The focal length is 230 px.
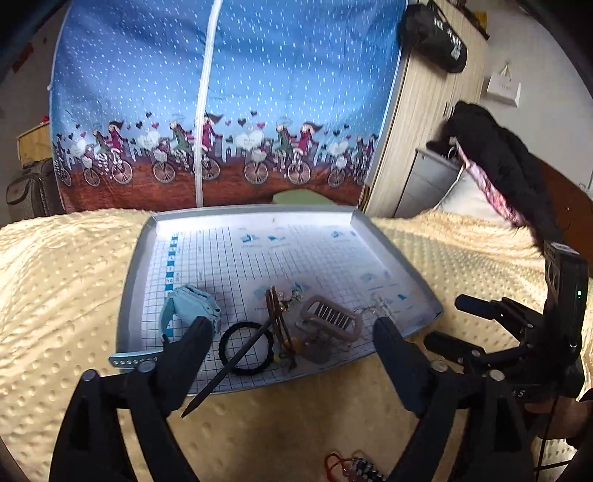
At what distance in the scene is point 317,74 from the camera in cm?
62.7

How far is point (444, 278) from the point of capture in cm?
31.2

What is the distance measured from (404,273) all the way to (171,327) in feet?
1.020

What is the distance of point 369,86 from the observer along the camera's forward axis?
0.697m

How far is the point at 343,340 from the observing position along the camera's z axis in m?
0.198

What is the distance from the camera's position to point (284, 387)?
7.05 inches

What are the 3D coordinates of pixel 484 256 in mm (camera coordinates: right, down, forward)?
(524, -6, 461)

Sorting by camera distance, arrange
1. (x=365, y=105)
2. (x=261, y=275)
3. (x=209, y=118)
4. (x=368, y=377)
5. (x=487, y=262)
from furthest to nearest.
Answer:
(x=365, y=105), (x=209, y=118), (x=487, y=262), (x=261, y=275), (x=368, y=377)

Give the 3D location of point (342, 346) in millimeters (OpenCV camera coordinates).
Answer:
(50, 90, 216)

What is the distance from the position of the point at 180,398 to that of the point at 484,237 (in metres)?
0.826

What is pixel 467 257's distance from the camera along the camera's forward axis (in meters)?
0.402

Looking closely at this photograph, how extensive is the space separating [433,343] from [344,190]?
0.989m

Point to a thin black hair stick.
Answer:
(217, 379)

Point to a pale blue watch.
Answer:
[189, 307]

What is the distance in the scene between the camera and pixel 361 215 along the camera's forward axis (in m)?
0.391

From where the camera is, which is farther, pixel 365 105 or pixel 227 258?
pixel 365 105

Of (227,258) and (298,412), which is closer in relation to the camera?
(298,412)

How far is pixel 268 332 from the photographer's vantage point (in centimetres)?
21.7

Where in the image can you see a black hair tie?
(246, 349)

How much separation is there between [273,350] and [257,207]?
8.71 inches
